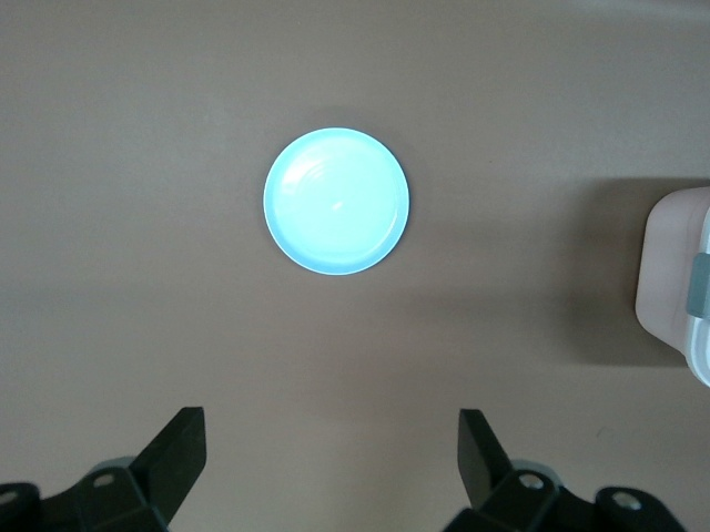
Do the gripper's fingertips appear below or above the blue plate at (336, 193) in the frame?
below
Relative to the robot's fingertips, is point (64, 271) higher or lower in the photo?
higher
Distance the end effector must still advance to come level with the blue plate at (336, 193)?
16.0 inches
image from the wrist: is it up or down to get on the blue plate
up
